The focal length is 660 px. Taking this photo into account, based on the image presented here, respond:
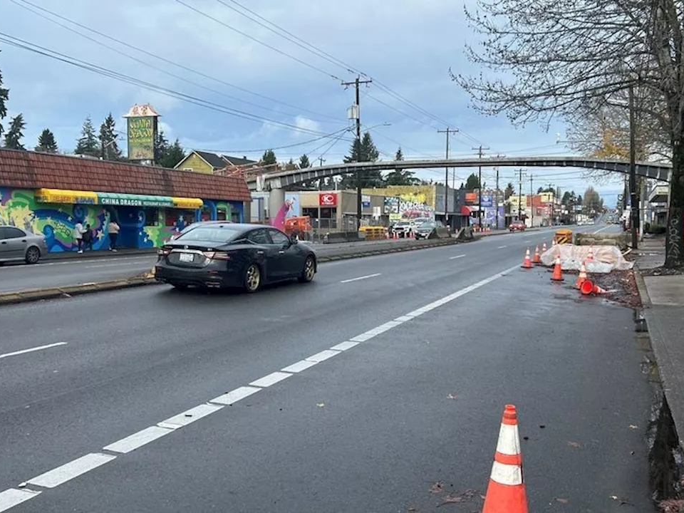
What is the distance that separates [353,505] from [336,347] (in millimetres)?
4416

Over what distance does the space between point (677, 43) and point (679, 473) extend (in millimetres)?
12342

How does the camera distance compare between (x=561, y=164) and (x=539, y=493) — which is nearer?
(x=539, y=493)

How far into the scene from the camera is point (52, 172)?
94.2 ft

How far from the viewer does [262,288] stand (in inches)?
551

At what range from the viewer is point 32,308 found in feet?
36.0

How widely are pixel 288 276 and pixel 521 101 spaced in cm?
648

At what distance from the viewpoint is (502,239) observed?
54951 mm

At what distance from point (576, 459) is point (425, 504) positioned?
1.41 m

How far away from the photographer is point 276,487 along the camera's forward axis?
4.08m

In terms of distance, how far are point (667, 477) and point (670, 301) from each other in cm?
857

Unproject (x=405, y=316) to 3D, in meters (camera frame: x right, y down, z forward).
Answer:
(1.05, 1.00, 10.90)

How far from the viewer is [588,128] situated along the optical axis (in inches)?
1481

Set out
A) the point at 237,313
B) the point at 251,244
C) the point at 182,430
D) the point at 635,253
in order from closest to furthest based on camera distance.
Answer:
the point at 182,430
the point at 237,313
the point at 251,244
the point at 635,253

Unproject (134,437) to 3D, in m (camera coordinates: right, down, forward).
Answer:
(-1.53, 1.33, 4.88)

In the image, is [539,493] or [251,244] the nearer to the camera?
[539,493]

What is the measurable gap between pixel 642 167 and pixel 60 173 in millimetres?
44239

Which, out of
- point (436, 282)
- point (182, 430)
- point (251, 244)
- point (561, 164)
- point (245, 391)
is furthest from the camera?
point (561, 164)

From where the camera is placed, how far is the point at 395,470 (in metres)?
4.40

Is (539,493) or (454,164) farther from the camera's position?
(454,164)

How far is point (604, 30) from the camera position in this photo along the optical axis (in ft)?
45.9

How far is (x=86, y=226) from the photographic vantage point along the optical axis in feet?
100

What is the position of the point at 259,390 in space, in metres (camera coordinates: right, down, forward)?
(-0.77, 1.26, 6.21)
